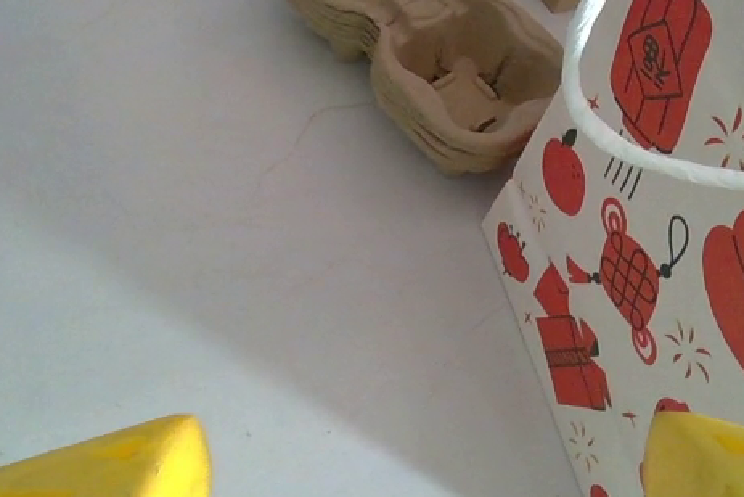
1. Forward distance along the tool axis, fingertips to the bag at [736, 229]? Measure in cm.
9.7
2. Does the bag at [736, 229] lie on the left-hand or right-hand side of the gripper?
right
